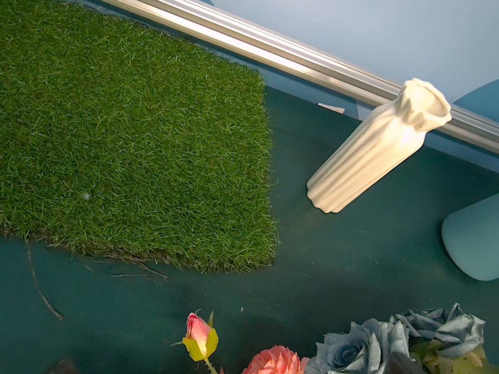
To set a sponge in the same half of the image as the white ribbed vase, should the robot put it in the left or right half?

right

Which thirds line would the white ribbed vase have to cross the centre of the frame to reach: left or right?

left

